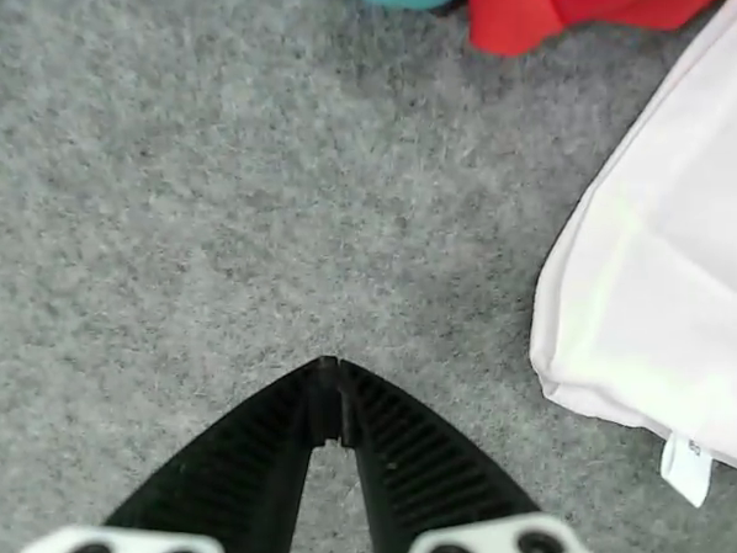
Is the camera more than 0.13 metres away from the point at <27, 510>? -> Yep
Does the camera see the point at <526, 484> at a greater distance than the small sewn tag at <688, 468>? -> Yep
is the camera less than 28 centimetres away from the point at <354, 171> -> Yep
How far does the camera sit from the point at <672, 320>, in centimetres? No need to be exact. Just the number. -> 15
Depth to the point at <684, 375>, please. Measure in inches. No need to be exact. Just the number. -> 6
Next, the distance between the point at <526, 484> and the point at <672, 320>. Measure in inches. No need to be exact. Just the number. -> 3
